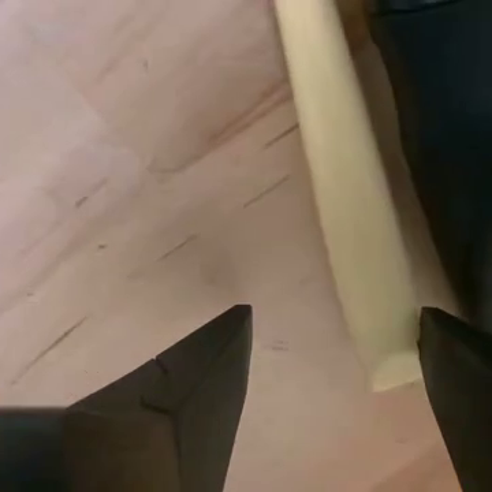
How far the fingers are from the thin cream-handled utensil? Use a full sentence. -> The distance separating the thin cream-handled utensil from the fingertips is 3 cm.
